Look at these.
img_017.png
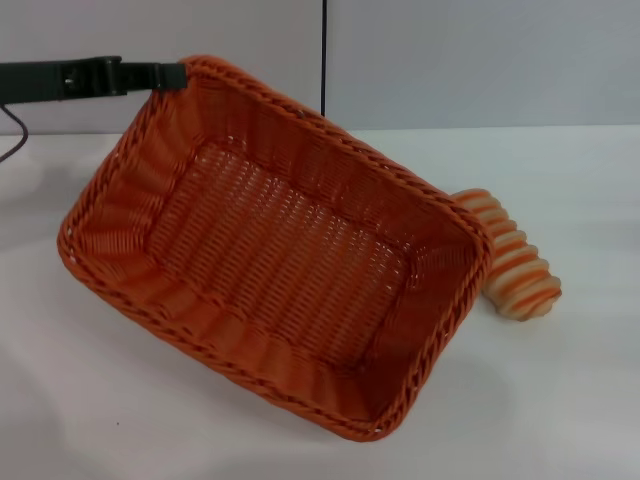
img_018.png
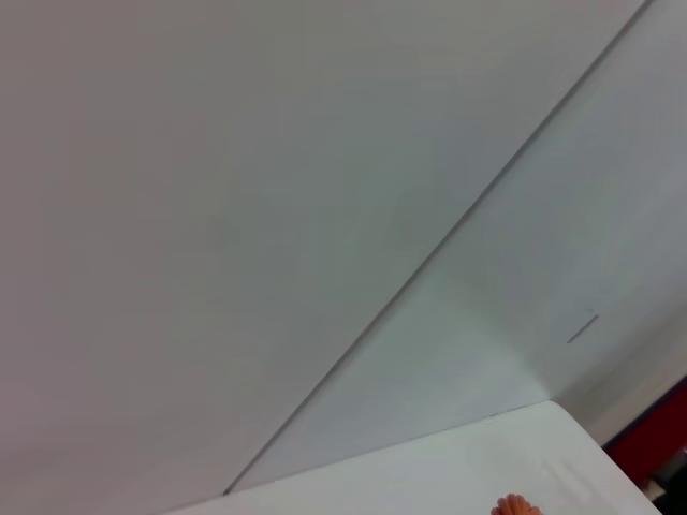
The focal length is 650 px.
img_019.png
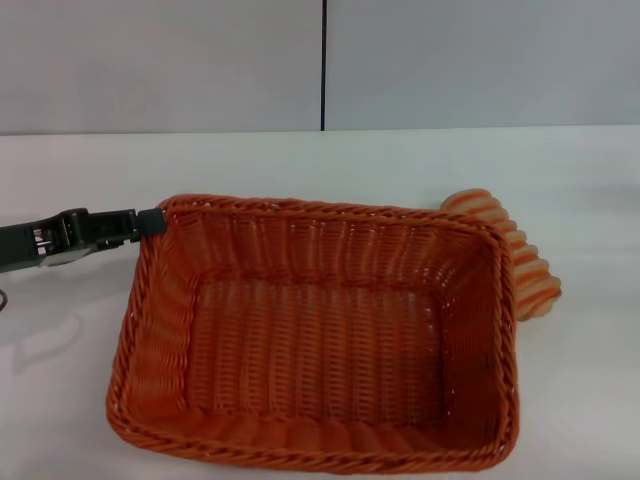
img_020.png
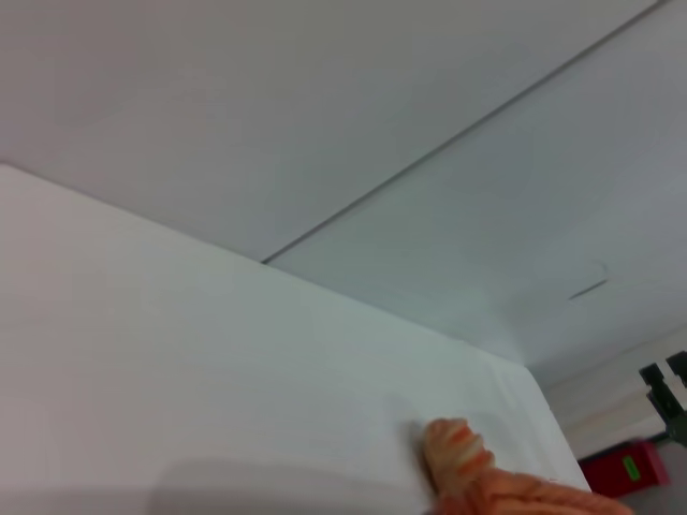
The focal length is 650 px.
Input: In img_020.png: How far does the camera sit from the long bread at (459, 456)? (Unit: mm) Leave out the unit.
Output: 480
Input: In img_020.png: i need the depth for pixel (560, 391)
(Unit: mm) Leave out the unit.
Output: 1032
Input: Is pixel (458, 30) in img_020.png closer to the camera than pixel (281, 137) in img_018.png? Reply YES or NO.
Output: NO
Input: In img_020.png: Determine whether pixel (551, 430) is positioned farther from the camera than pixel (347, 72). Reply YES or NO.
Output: YES
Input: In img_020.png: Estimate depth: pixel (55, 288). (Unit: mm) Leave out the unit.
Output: 281
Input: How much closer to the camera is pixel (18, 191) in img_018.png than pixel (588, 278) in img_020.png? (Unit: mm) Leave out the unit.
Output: 472
